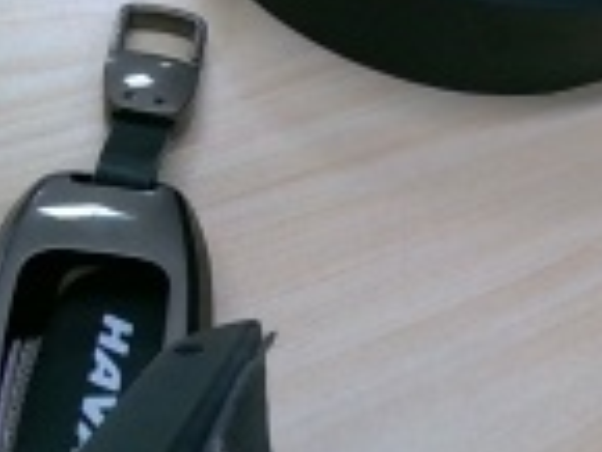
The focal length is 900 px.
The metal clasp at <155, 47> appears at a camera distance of 23.2cm.
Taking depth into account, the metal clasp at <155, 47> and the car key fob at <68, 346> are 9.7cm apart.
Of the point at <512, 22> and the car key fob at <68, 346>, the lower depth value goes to the car key fob at <68, 346>.
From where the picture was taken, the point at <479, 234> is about 21.3cm away.
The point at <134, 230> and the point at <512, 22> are 11.3cm apart.
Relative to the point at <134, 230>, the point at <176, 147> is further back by 4.2cm.
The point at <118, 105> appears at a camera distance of 20.6cm.
